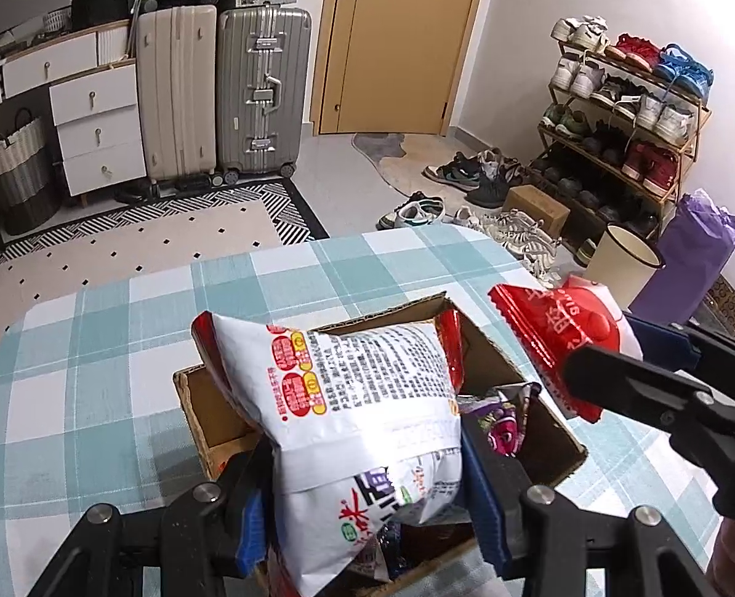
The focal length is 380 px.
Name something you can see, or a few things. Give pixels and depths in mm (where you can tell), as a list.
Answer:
- checked tablecloth (77,368): 312 mm
- open cardboard box (532,380)
- big white snack bag (360,405): 89 mm

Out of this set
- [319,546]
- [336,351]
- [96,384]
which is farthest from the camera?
[96,384]

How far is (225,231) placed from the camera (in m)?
1.29

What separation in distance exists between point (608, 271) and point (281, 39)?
152.9 centimetres

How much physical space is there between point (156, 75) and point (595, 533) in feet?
5.24

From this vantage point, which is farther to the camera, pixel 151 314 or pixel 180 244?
pixel 180 244

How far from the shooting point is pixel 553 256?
1419 millimetres

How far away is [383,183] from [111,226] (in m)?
1.25

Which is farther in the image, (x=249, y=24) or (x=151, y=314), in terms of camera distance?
(x=249, y=24)

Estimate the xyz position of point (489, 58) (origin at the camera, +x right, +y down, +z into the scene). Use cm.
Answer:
(81.8, -166.3, 211.9)

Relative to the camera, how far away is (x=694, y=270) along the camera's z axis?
1.07 metres

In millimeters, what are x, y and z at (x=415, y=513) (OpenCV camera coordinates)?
(12, 55, 86)

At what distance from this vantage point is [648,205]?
4.359 ft

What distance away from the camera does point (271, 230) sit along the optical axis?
1.33m

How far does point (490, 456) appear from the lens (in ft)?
0.28

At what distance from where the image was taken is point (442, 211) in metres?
1.47

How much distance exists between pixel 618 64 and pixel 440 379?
1790 millimetres

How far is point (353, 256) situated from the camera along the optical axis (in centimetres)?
51.5
